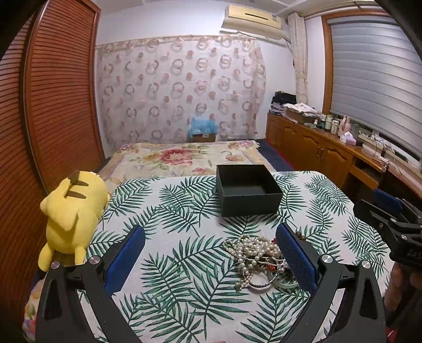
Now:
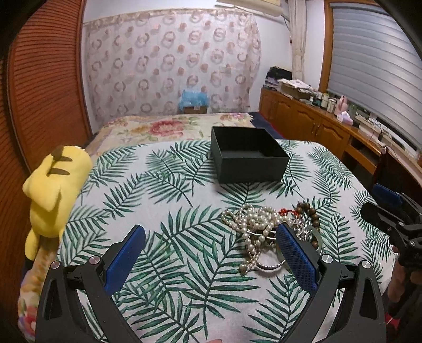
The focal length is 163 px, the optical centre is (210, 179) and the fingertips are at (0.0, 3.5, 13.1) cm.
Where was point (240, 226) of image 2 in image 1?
[237, 253]
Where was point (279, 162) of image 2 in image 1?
[274, 197]
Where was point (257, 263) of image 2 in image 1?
[250, 282]
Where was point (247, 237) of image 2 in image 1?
[242, 262]
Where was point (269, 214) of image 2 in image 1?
[262, 243]
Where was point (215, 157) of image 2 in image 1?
[219, 194]
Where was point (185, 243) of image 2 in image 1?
[192, 265]
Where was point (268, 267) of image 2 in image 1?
[258, 285]
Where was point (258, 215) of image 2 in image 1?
[252, 244]
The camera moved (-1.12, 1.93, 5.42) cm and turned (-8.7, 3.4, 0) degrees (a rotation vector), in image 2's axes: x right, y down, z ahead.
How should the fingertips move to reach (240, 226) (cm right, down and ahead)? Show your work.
Match in image 1: (237, 253)
Lens distortion: too large to triangulate
Depth ≈ 21.6 cm
Right of the camera ≈ 4.1 cm
Down from the camera ≈ 6.5 cm
From the fingertips = (right, down, depth) − fingertips = (4.1, 6.5, 21.6) − (0.0, 3.5, 13.1) = (4.1, 3.0, 8.5) cm
If I closed now, would that point be between the fingertips? no
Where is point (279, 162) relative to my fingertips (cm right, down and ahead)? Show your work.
Match in image 1: (274, 197)
Lens distortion: too large to triangulate
Depth ≈ 26.7 cm
Right of the camera ≈ 12.2 cm
Down from the camera ≈ -3.0 cm
From the fingertips = (right, down, depth) − fingertips = (12.2, -3.0, 26.7) − (0.0, 3.5, 13.1) = (12.2, -6.5, 13.6) cm
If I closed now, would that point be between the fingertips? no
